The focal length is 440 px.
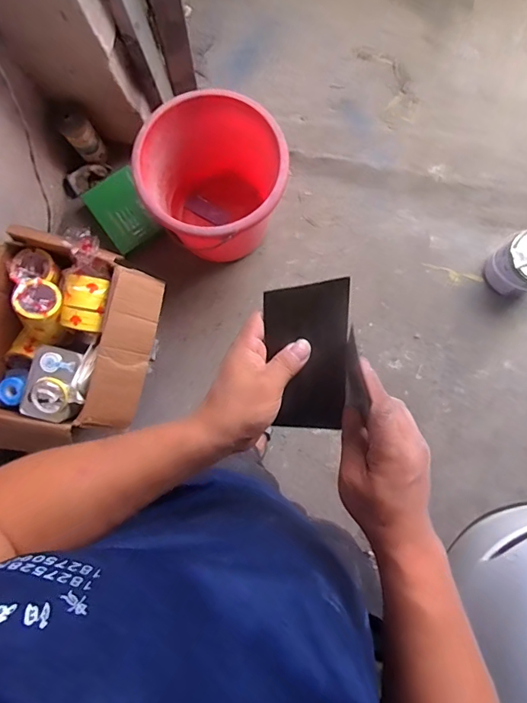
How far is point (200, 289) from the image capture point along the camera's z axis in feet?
4.643

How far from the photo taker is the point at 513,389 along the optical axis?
140.1 cm

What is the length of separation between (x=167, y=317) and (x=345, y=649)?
47.51 inches

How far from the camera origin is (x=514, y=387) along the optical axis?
1399mm

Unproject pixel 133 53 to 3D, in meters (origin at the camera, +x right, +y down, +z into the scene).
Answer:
(-0.331, -0.755, 1.115)

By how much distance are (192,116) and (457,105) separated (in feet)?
3.082

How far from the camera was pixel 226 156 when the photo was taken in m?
1.365

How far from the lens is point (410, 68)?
153.2 centimetres

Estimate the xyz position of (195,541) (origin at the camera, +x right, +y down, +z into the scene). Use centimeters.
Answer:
(-5.2, 14.5, 33.4)

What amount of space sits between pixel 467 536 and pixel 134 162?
1153 millimetres

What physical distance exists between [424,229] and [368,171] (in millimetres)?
267

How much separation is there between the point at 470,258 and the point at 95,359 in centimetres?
116.2

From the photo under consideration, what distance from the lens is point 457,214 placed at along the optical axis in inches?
55.82

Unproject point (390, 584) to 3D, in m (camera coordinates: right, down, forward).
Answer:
(0.099, 0.180, 0.340)

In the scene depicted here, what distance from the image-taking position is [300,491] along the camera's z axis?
53.34 inches

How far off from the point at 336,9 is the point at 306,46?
194 millimetres

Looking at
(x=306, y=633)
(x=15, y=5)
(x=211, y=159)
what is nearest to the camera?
(x=306, y=633)

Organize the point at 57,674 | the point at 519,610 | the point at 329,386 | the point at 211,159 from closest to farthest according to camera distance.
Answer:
the point at 57,674
the point at 329,386
the point at 519,610
the point at 211,159

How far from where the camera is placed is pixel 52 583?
0.230 m

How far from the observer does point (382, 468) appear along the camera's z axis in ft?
1.085

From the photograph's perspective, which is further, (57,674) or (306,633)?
(306,633)

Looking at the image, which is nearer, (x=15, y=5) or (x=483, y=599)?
(x=483, y=599)

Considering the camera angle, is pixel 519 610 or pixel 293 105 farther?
pixel 293 105
